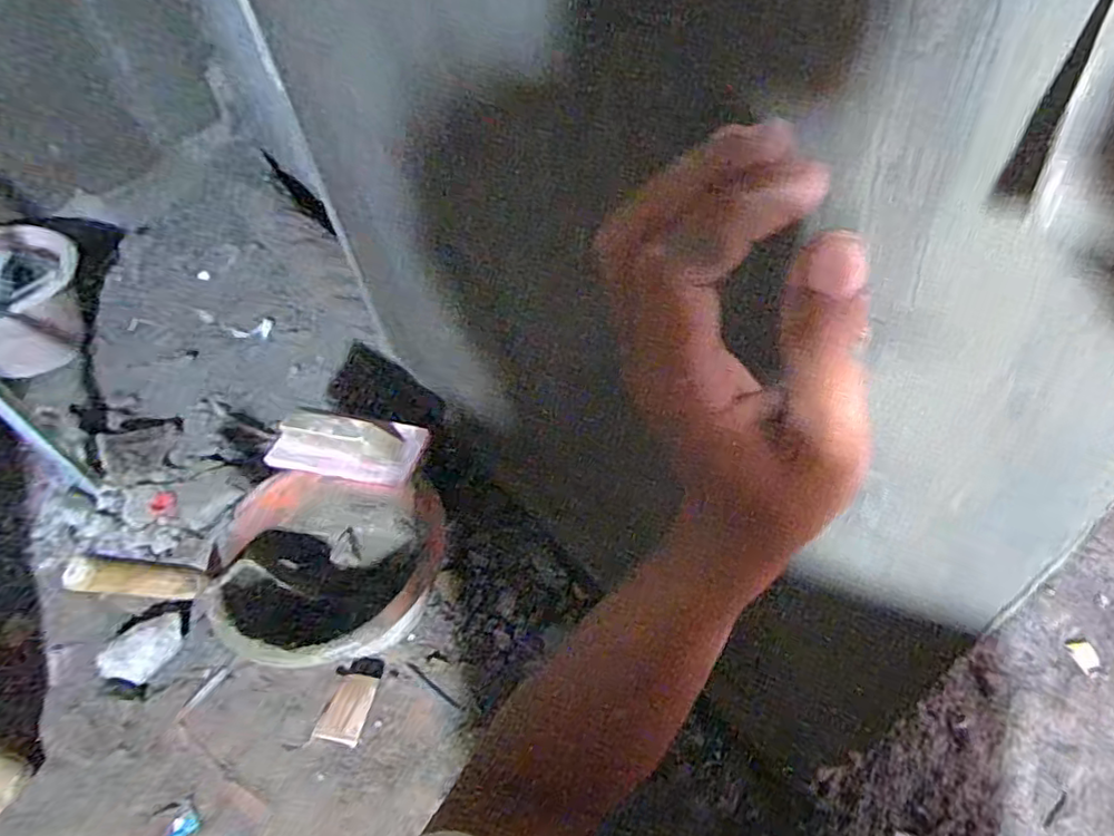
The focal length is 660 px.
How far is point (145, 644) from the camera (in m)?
0.809
